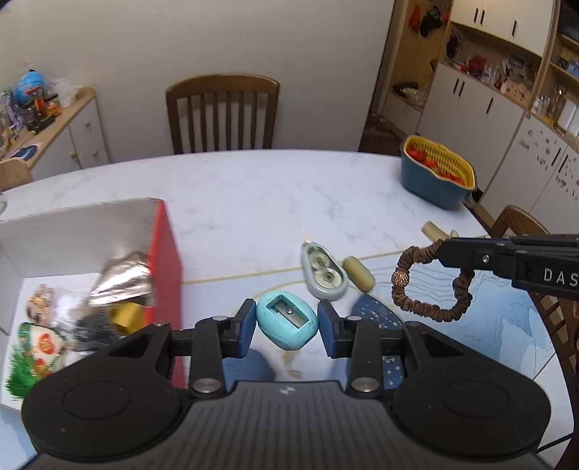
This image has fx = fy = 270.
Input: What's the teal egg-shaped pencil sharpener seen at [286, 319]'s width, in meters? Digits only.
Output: 0.037
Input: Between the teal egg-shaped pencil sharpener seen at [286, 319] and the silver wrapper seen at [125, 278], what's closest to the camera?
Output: teal egg-shaped pencil sharpener
